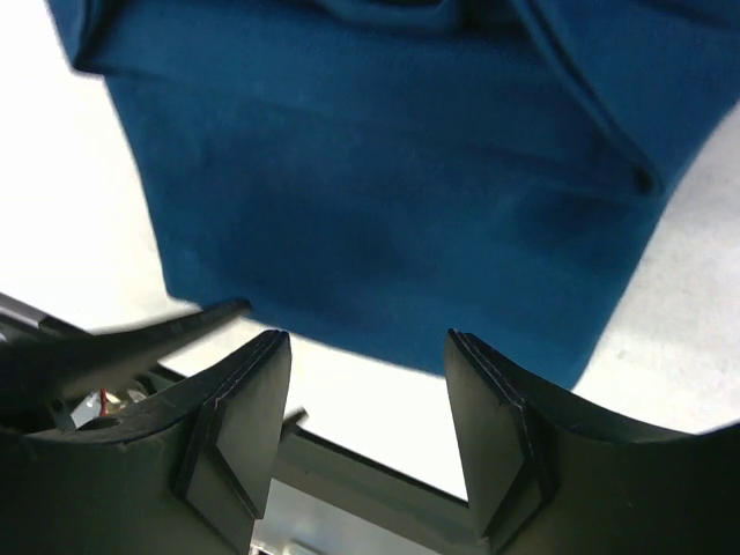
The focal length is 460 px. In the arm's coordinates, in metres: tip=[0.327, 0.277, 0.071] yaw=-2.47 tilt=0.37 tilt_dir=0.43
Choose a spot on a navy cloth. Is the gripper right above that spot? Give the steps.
Navy cloth: at (325, 161)
Going straight down, the gripper lands at: (407, 234)
Error right in the picture ≈ -0.035 m
Error up in the picture ≈ 0.025 m
Picture right, in the arm's axes = (cos(yaw), sin(yaw)) = (cos(-2.47), sin(-2.47)) = (-0.783, -0.622)
Picture up, in the arm's axes = (-sin(yaw), cos(yaw)) = (0.622, -0.783)
Move = error right × picture right + error up × picture up = -0.035 × (-0.783, -0.622) + 0.025 × (0.622, -0.783) = (0.043, 0.002) m
Goal = tip + move = (0.327, 0.277) + (0.043, 0.002) = (0.370, 0.279) m
Distance to move = √(0.043² + 0.002²) = 0.043 m
Lined up (within 0.02 m)? 0.043 ≥ 0.02, so no
